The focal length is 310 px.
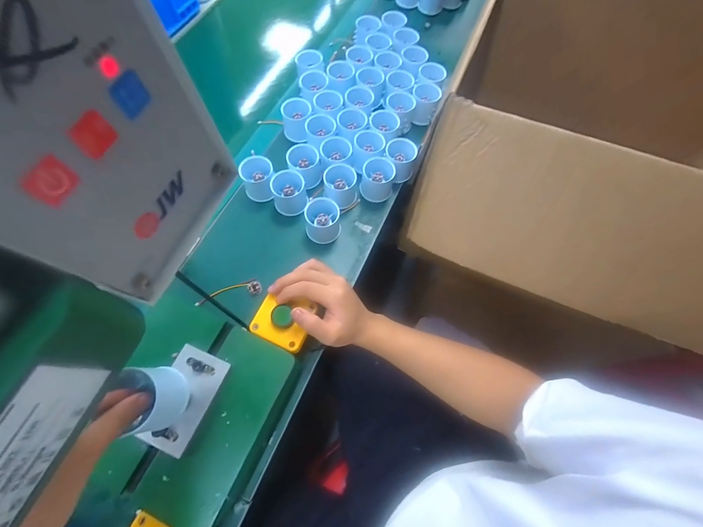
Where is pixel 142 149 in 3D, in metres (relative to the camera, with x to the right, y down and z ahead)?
(-0.078, -0.043, 0.117)

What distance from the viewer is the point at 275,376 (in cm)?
36.2

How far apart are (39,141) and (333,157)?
47.1cm

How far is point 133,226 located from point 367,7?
0.962m

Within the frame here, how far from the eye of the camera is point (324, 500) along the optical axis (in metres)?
0.582

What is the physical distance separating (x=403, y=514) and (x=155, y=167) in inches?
19.06

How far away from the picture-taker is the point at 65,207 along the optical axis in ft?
0.328

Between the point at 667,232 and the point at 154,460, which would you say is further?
the point at 667,232

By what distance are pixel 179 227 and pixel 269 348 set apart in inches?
9.98

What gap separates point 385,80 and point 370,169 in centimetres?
19.2

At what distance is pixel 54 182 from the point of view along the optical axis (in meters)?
0.093

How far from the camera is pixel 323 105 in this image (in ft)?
1.845

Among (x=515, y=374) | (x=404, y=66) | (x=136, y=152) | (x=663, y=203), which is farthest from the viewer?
(x=404, y=66)

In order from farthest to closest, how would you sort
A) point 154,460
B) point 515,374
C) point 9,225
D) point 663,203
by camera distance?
point 663,203 > point 515,374 > point 154,460 > point 9,225

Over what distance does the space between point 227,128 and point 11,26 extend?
105.7cm

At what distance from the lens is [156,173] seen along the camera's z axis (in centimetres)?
12.8

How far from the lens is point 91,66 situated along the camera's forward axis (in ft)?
0.301

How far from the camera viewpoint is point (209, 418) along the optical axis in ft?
1.103

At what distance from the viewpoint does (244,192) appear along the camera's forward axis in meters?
0.530

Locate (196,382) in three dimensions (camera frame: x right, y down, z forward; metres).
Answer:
(-0.170, 0.131, 0.345)

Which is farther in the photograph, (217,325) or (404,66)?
(404,66)

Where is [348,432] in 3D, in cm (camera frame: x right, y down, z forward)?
(-0.6, 30.0, 55.7)

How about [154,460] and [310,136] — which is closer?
[154,460]
